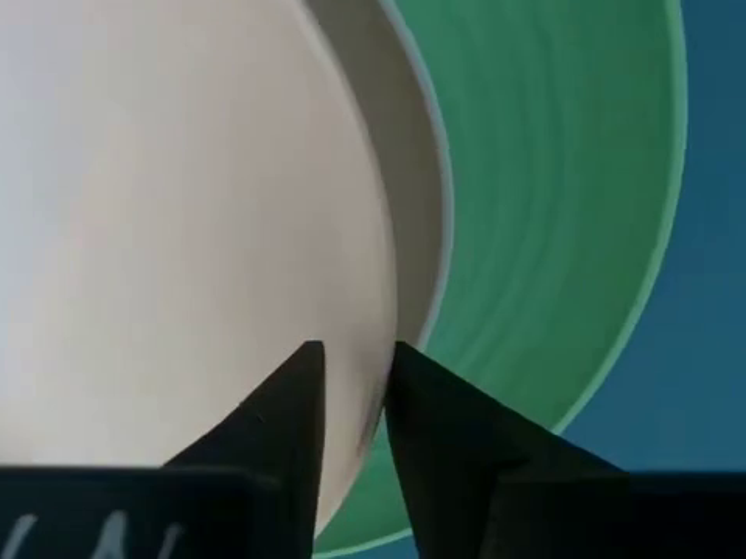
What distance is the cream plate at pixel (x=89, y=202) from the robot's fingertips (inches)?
around 3.4 in
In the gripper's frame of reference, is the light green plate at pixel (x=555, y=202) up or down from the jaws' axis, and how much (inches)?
1.1 in up
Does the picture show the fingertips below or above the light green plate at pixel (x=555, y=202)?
below
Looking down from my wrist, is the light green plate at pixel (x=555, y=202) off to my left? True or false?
false
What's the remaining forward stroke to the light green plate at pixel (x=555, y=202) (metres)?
around 0.044 m
